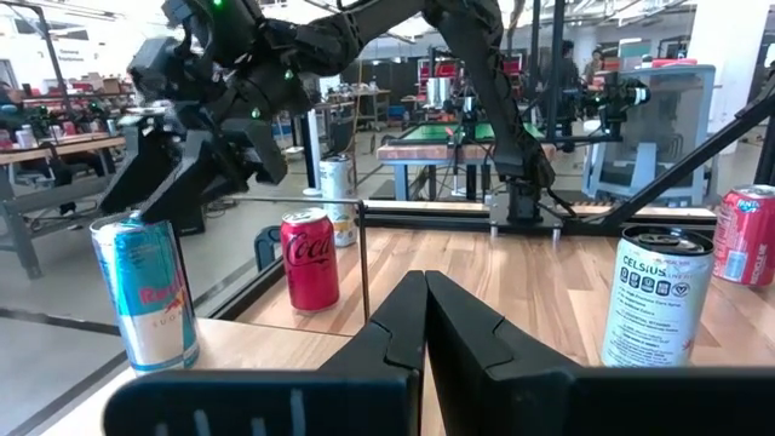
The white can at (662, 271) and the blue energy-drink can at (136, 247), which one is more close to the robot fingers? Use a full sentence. Between the blue energy-drink can at (136, 247) and the white can at (662, 271), the end-of-arm tool is nearest to the white can.
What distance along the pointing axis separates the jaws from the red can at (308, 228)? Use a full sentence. The red can at (308, 228) lies ahead of the gripper tips, along the gripper axis, by 34.0 cm.
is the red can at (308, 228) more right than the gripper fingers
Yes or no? No.
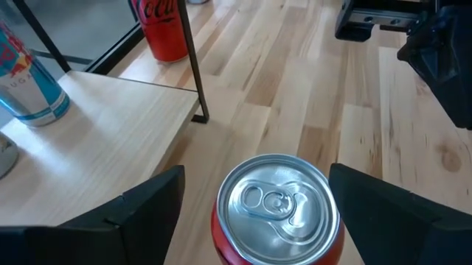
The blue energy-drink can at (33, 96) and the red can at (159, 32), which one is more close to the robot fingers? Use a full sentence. Between the red can at (159, 32) and the blue energy-drink can at (33, 96), the end-of-arm tool is nearest to the blue energy-drink can.
